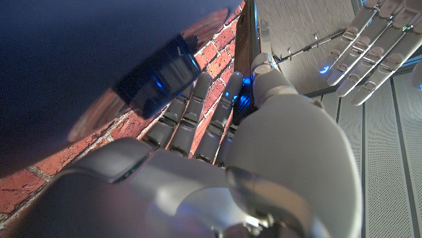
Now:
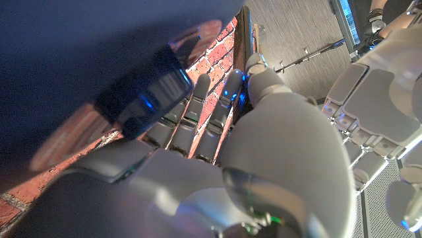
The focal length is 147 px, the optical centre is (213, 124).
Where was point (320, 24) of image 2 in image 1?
[333, 8]
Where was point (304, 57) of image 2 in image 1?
[314, 43]
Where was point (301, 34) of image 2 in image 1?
[311, 19]
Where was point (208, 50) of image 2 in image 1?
[215, 34]
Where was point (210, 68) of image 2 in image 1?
[216, 53]
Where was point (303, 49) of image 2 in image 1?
[313, 35]
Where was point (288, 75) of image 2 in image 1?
[295, 62]
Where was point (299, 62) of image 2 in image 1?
[307, 49]
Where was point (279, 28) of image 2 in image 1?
[289, 11]
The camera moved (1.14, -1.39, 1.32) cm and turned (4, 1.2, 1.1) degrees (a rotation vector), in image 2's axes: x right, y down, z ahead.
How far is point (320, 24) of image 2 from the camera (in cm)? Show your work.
Same point in image 1: (333, 8)
Lens distortion: small, but non-square pixels can throw off triangulation
Estimated depth: about 148.3 cm
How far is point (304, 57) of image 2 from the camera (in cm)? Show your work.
Same point in image 1: (314, 43)
Lens distortion: small, but non-square pixels can throw off triangulation
Estimated depth: about 169.1 cm
